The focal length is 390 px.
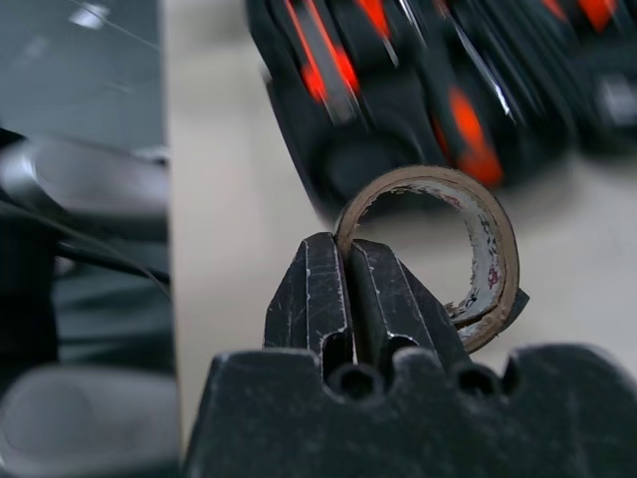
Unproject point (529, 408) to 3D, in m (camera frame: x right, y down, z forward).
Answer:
(0.029, 0.023, 0.052)

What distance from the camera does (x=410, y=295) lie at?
0.234 feet

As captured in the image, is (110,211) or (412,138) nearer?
(412,138)

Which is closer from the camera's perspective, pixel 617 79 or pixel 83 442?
pixel 617 79

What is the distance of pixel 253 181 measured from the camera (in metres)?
0.219

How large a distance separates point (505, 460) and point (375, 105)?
199 mm

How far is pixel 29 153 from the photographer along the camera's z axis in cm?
36.5

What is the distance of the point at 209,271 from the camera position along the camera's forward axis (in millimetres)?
198

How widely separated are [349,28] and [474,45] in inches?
2.90

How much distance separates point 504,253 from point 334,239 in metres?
0.042

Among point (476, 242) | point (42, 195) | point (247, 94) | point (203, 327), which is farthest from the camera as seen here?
point (42, 195)

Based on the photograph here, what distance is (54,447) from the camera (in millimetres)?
279

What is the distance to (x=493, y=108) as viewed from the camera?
208 mm

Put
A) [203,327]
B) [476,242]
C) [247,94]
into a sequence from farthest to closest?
[247,94]
[203,327]
[476,242]

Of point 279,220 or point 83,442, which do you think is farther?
point 83,442

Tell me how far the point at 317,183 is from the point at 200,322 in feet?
0.287

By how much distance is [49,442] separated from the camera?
0.279 metres

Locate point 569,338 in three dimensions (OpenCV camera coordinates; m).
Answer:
(0.109, 0.043, 0.165)

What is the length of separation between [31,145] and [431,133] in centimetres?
37.6

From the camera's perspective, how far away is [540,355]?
6.1 cm

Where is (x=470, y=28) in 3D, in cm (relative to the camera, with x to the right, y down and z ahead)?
(9.3, -12.4, 23.2)

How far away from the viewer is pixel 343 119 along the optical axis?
213 millimetres

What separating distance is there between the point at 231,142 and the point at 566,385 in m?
0.210
